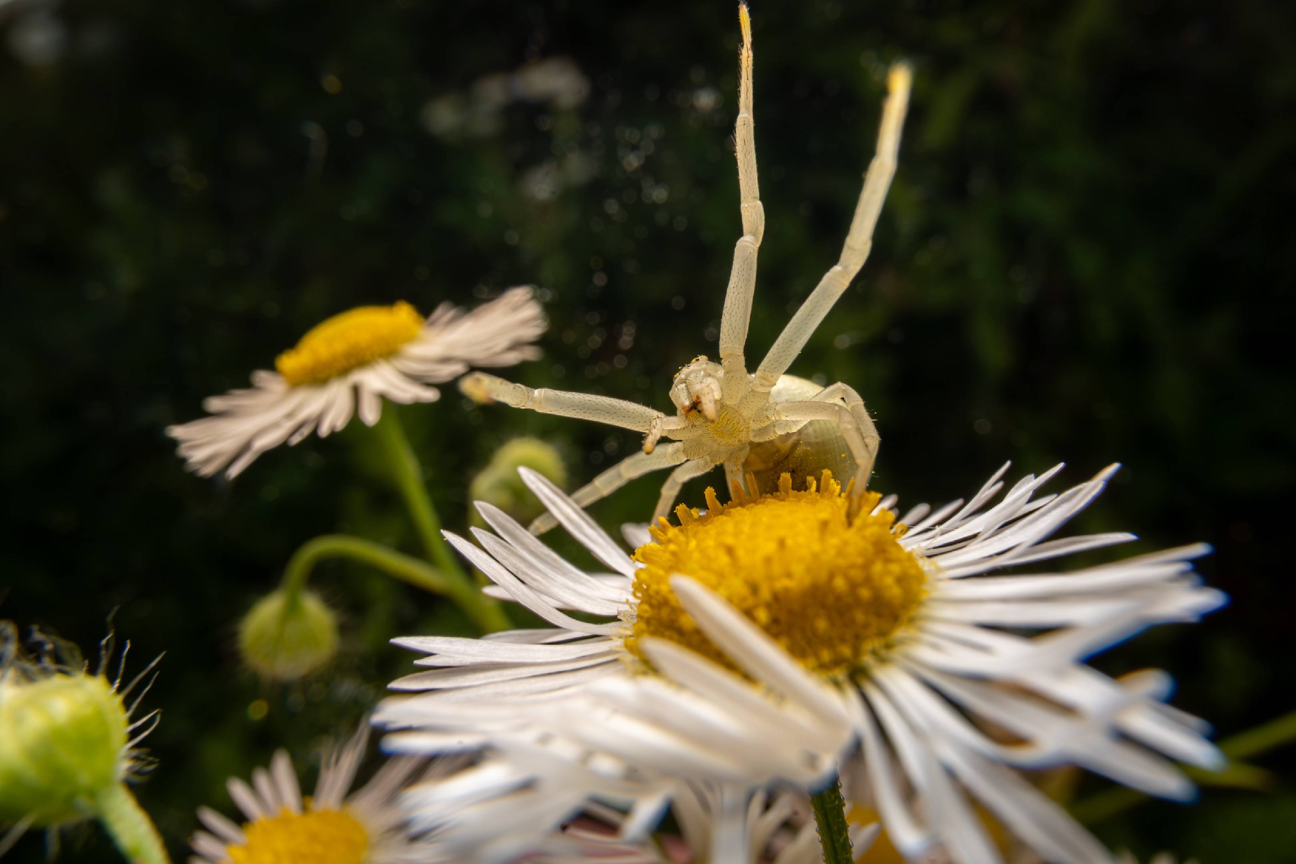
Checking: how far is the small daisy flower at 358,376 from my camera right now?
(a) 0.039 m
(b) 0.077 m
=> (a)
